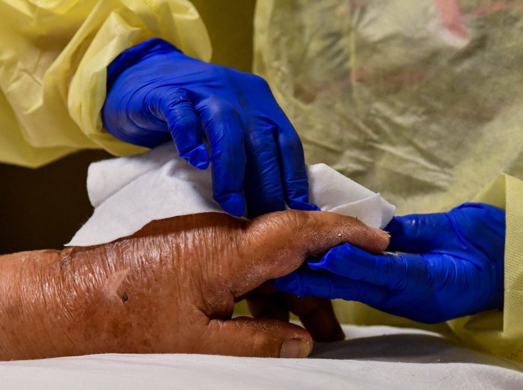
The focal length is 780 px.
* **spatial distance the blue latex glove near (420, 272) to the white wipe near (191, 194):** 0.157 m
* **camera-to-white wipe distance:** 0.487 m
* **camera range to the blue latex glove near (420, 272):** 0.508 m
